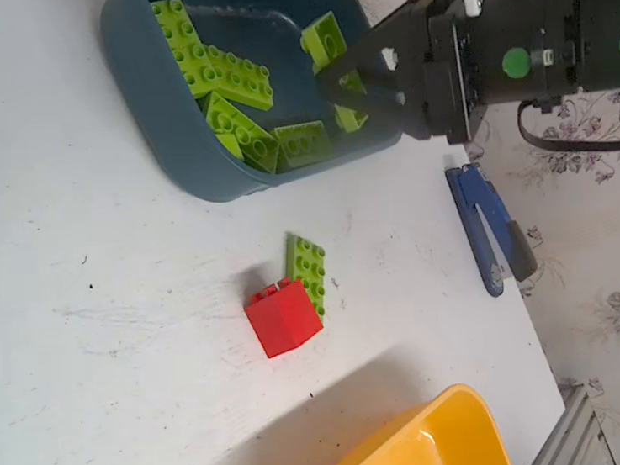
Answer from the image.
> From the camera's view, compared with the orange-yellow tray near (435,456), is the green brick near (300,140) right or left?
left
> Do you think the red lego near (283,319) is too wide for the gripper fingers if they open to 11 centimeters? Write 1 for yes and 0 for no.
0
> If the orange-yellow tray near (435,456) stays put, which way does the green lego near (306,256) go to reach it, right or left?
right
